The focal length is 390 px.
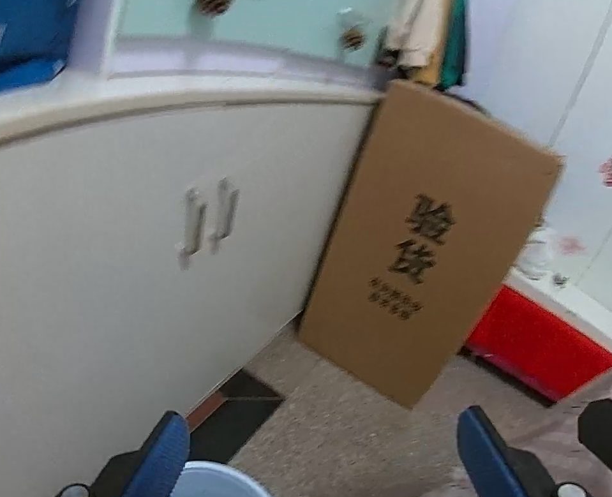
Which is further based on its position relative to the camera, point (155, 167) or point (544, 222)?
point (544, 222)

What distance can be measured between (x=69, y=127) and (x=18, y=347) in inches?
9.48

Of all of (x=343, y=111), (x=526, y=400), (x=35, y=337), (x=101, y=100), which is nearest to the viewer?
(x=101, y=100)

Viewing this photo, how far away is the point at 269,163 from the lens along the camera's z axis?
65.2 cm

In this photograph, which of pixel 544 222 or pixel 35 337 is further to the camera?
pixel 544 222

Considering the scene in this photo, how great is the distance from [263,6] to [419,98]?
415mm

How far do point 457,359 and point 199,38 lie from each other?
133.1cm

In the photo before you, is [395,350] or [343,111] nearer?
[343,111]

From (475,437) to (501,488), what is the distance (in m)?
0.021

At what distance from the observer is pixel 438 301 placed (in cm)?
95.7

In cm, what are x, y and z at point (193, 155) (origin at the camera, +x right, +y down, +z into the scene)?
(-14.3, -12.2, 48.0)

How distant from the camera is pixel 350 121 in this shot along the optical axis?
846 millimetres

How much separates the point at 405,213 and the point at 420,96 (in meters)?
0.285

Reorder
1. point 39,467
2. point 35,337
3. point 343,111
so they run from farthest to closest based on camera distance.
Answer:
point 343,111
point 39,467
point 35,337

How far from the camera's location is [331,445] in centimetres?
92.8

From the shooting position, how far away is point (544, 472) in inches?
2.71

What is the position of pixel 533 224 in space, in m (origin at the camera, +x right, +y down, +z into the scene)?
(0.507, -0.071, 0.779)

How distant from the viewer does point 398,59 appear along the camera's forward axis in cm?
97.6

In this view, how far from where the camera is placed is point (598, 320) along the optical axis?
1.160 metres

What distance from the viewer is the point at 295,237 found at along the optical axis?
0.899 m

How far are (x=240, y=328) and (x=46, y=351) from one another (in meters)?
0.531

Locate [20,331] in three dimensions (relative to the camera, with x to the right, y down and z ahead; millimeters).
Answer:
(-311, 75, 336)

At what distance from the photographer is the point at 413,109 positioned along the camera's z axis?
2.730ft
